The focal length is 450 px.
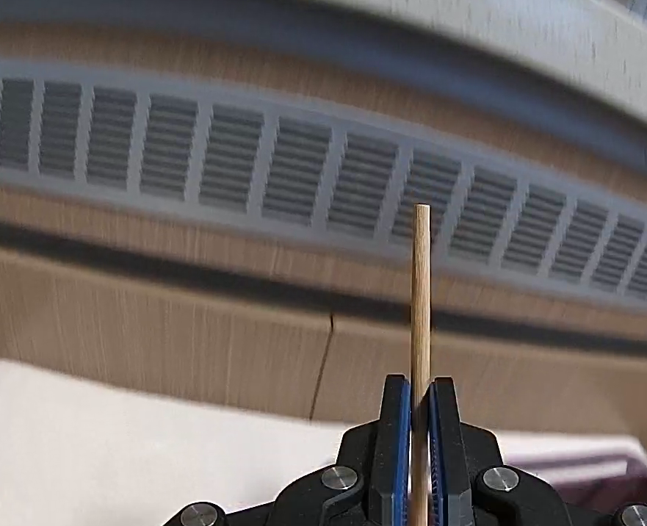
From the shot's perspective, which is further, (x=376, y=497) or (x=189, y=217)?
(x=189, y=217)

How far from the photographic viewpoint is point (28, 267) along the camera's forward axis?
26.9 cm

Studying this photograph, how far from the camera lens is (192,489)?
0.252 meters

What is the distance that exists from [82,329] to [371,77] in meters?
0.253

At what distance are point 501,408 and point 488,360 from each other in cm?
5.6

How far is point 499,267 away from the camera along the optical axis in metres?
0.271

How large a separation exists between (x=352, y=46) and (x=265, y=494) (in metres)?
0.267

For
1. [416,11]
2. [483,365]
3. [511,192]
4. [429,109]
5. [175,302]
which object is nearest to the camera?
[416,11]

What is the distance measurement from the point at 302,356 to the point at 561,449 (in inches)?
9.61

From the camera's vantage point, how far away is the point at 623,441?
350 mm

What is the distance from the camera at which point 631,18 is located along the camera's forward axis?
0.581ft

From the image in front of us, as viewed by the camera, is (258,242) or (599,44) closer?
(599,44)

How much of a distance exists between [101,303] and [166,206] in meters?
0.090

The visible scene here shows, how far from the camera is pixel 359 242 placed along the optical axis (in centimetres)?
26.2

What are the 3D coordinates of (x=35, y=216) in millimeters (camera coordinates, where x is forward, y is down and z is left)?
(252, -30, 192)

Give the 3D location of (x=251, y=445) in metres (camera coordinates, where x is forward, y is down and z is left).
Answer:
(0.294, 0.125, 0.054)

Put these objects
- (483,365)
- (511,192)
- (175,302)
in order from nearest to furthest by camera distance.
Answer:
(511,192) → (175,302) → (483,365)

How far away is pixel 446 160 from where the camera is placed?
0.792 feet

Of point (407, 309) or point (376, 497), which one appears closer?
point (376, 497)

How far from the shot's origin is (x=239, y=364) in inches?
11.91

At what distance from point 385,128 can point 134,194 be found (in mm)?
148

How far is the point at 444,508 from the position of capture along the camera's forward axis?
2.76 inches

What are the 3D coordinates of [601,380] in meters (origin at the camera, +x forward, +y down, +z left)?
(0.321, 0.101, -0.231)
